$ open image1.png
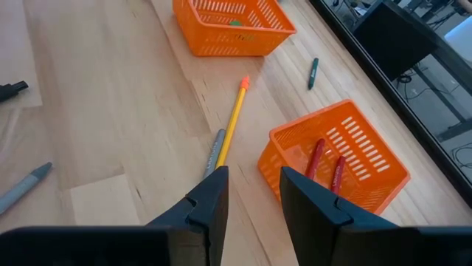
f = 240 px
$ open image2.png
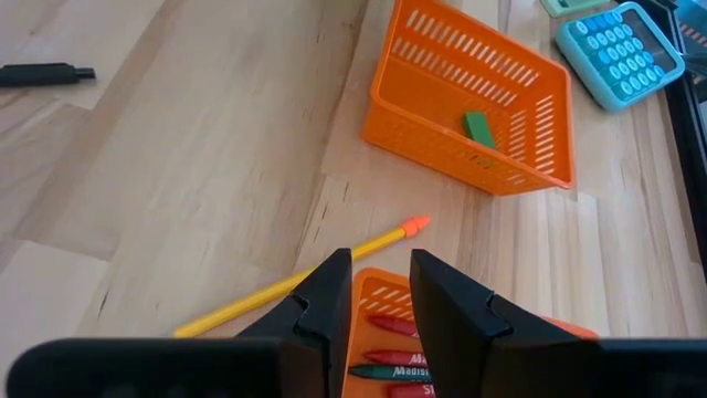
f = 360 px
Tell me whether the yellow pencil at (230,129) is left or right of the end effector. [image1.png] left
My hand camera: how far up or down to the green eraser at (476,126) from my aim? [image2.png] up: 1.0 centimeters
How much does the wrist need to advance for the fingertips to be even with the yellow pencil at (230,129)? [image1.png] 15.4 centimeters
